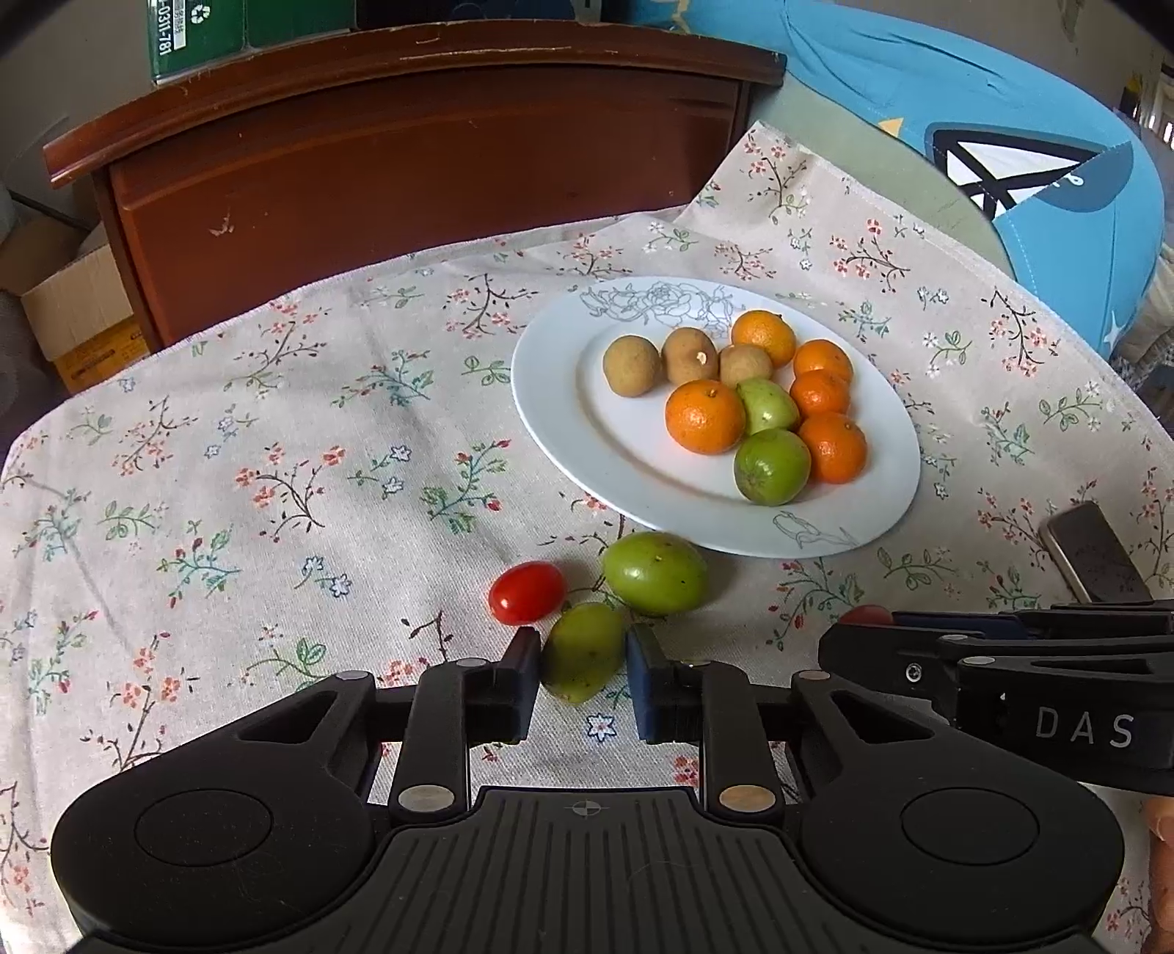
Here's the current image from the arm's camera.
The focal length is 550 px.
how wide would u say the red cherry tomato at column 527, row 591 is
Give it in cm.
2.6cm.
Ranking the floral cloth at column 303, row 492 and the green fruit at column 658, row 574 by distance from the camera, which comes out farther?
The floral cloth.
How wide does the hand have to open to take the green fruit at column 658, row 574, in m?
0.034m.
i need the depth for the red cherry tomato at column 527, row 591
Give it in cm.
17.2cm.
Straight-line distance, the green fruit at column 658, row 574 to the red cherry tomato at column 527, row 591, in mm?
42mm.
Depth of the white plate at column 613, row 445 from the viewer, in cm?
22.5cm.
